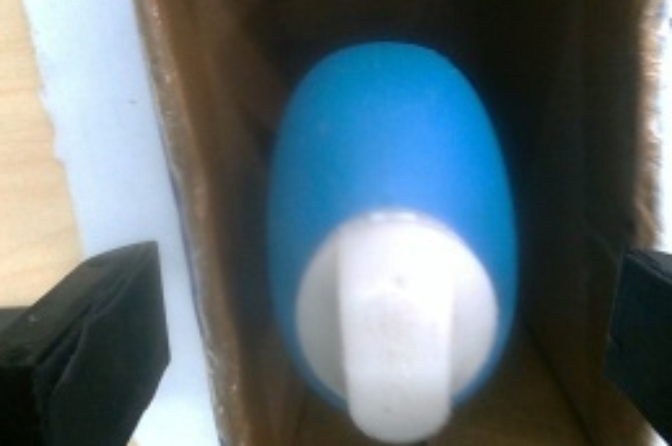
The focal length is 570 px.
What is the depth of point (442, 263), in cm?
8.6
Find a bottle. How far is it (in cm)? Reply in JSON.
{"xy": [393, 226], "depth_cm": 9.1}
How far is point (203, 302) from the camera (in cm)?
12.8
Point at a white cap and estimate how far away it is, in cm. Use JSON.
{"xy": [395, 304], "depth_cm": 8.3}
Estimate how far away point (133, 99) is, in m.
0.286
